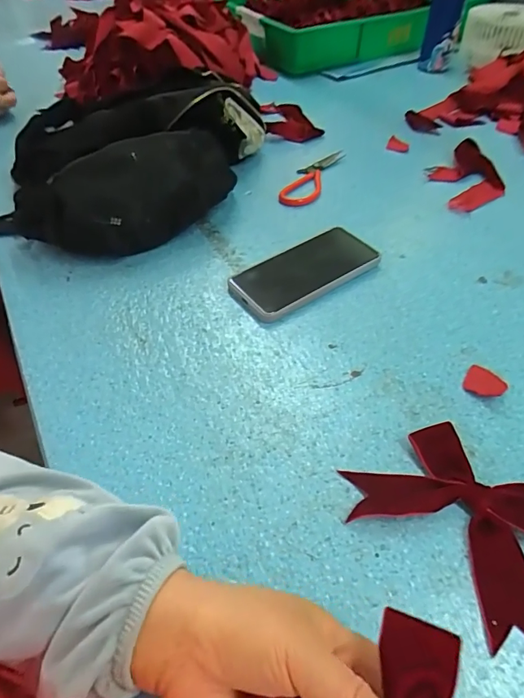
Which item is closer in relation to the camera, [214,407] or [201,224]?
[214,407]

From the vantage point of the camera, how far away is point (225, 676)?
20.7 cm

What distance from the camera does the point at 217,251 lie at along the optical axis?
53.8cm

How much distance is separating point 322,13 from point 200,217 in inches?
30.06

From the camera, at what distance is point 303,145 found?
0.715 metres

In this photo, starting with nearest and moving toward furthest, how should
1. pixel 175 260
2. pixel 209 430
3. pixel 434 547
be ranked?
pixel 434 547 → pixel 209 430 → pixel 175 260

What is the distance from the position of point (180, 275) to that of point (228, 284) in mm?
59

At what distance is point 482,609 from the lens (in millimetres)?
288

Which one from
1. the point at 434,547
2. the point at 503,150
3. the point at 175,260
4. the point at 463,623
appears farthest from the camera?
the point at 503,150

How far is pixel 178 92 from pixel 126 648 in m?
0.600

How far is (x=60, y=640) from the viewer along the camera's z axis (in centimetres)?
21.2

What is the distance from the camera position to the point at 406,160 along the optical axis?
26.66 inches

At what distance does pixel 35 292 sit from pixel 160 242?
15.2 centimetres

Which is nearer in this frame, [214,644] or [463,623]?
[214,644]

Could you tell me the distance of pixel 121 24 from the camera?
72.3 cm

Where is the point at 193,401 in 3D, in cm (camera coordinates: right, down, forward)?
(-5.9, 4.6, 39.6)

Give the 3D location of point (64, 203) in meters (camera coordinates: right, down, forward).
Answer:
(-0.209, -0.154, 0.480)

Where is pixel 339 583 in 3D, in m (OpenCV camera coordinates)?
(0.051, 0.155, 0.299)

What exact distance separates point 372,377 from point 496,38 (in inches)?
34.04

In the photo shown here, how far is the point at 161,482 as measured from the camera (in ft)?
1.139

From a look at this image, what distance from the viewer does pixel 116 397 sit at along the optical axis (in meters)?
0.401

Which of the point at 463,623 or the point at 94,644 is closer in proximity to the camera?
the point at 94,644

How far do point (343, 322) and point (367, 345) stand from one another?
3.7 cm
